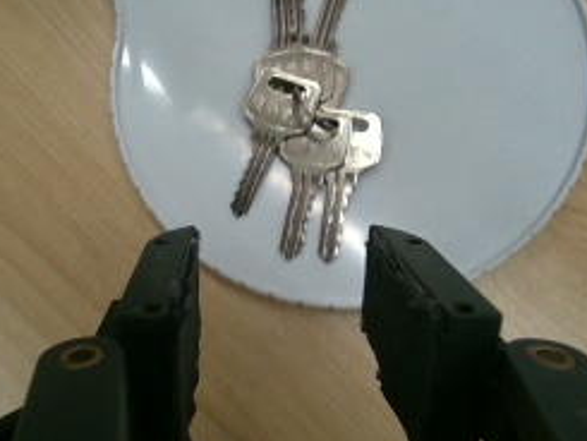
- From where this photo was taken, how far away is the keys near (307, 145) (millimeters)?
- About 184 millimeters.
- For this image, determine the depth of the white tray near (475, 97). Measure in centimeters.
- About 18.8 centimeters.
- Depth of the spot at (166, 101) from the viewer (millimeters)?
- About 188 millimeters.
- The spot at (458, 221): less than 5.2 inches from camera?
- No.
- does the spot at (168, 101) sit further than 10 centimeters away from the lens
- Yes.
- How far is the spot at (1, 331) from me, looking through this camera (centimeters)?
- About 18.2 centimeters.
